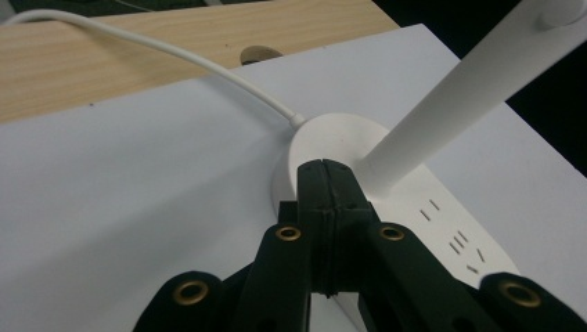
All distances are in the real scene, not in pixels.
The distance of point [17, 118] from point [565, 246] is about 41.5 centimeters.
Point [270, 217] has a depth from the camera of 17.4 centimeters.
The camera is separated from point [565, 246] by 25.7 centimeters.
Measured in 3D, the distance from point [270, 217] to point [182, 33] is 18.8 centimeters.
